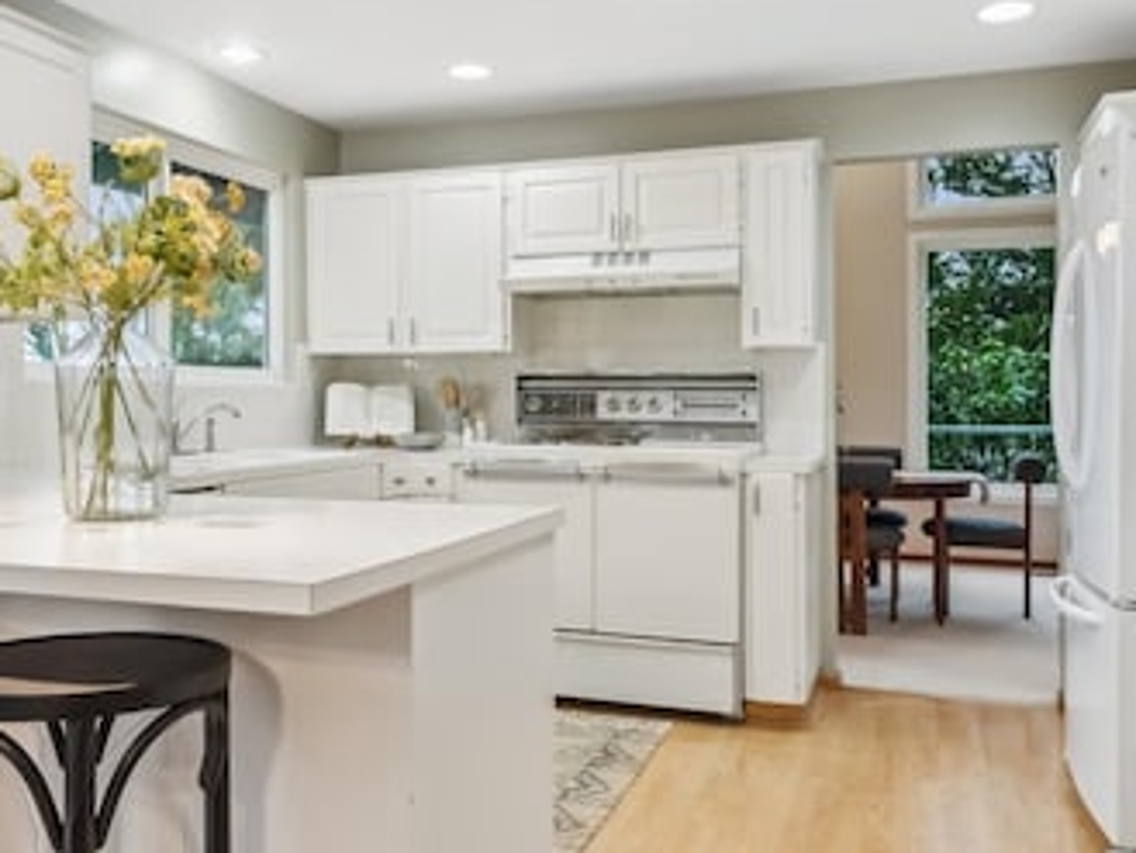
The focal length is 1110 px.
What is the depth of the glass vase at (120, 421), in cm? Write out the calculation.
Opposite edges: (91, 321), (98, 522)
Real size ≈ 34.1 cm
Size in the image = √((98 - 91)² + (522 - 321)²) = 201 px
Depth = focal length × real size / size in the image = 1110 × 34.1 / 201 = 188.3 cm
